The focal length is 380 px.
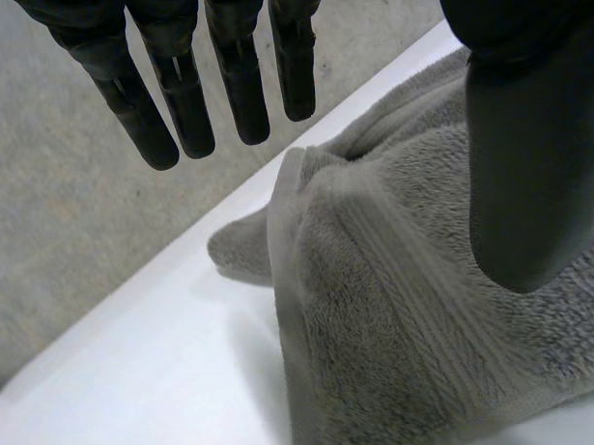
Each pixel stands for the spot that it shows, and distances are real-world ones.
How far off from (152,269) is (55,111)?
0.911ft

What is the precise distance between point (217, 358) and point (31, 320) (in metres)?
0.488

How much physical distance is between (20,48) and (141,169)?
0.228 metres

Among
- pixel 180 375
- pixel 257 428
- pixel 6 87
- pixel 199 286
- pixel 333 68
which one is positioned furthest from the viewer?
pixel 333 68

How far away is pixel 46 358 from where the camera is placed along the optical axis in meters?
0.541

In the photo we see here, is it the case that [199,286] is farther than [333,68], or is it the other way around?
[333,68]

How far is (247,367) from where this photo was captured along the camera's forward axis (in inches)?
9.32

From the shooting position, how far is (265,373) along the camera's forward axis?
0.223 metres

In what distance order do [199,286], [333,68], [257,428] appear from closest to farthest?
[257,428] → [199,286] → [333,68]

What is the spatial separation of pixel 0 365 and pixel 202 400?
533 mm

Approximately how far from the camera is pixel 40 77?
0.551m

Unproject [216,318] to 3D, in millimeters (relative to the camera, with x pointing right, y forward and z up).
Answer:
(-66, 311, -79)

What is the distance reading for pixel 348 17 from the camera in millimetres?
741

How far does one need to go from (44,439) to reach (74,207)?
0.361 m

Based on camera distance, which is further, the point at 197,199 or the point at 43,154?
the point at 197,199

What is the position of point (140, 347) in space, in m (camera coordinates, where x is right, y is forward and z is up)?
(-0.149, 0.358, -0.119)

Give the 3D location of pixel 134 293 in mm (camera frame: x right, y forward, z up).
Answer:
(-225, 524, -99)

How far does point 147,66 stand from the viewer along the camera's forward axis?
0.606 m

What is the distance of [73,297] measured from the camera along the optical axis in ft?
1.990

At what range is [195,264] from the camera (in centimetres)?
46.1

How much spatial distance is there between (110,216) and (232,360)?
457 mm

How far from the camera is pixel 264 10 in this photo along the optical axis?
0.672 m

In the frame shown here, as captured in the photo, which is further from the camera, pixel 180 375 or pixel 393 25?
pixel 393 25
